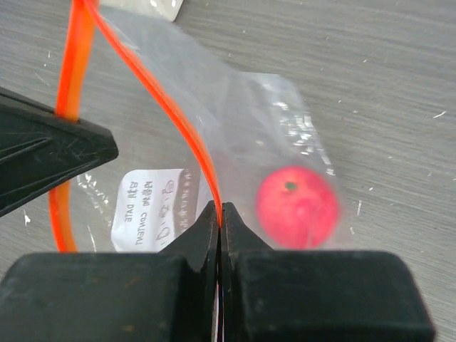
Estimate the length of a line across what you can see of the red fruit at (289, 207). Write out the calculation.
Real size ≈ 9.1 cm
Edge pixels: (256, 207), (338, 207)
Size in the image = 338 - 256 = 82 px
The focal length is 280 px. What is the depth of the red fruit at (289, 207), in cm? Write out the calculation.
Depth = focal length · real size / size in the image = 280 · 9.1 / 82 = 31.1 cm
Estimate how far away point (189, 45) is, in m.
0.376
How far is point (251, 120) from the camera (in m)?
0.346
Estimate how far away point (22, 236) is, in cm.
38.2
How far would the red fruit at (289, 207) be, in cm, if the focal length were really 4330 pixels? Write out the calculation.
Depth = focal length · real size / size in the image = 4330 · 9.1 / 82 = 480.5 cm
